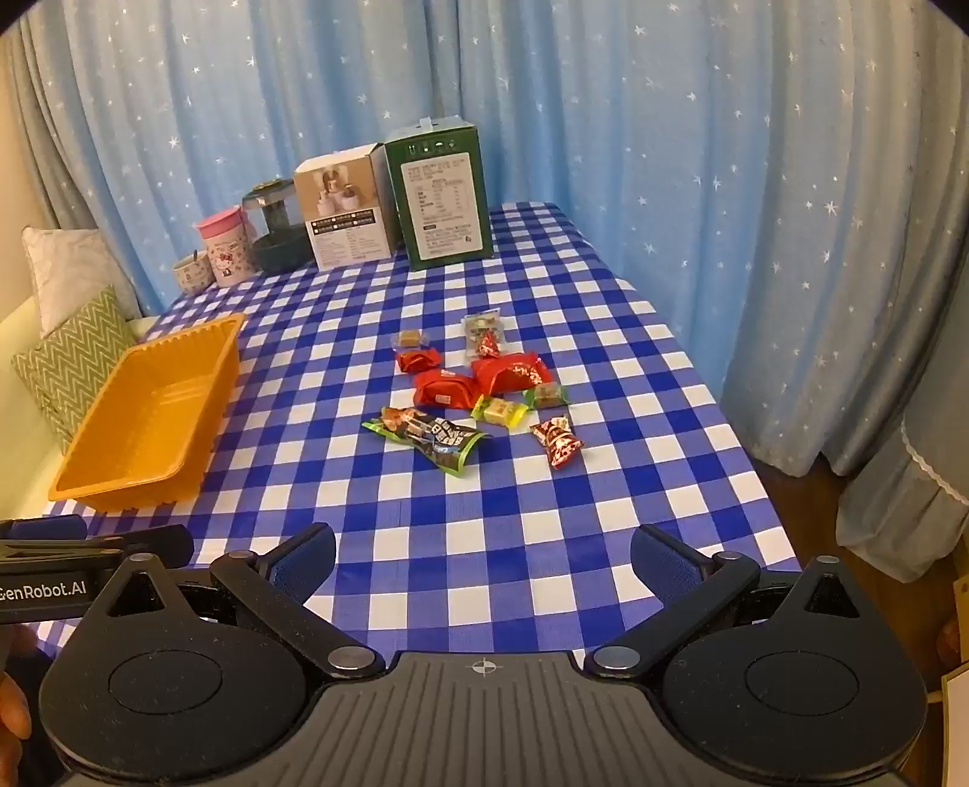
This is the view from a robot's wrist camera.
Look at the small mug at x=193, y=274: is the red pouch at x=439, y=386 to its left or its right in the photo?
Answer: right
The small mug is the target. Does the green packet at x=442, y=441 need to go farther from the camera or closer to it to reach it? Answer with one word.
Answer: farther
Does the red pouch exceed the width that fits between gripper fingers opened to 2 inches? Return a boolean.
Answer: false
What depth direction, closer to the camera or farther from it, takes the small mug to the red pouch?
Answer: closer
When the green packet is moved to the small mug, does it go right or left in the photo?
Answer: left
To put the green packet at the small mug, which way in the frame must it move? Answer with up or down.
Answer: up
